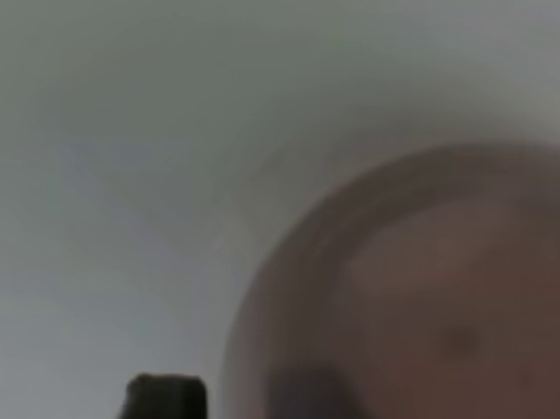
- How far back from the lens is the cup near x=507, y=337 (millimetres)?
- 168 millimetres.
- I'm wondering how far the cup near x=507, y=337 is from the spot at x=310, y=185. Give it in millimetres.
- 33 millimetres.
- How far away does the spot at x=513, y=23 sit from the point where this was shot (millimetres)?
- 156 millimetres.
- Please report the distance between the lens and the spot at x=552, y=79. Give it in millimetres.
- 158 millimetres.
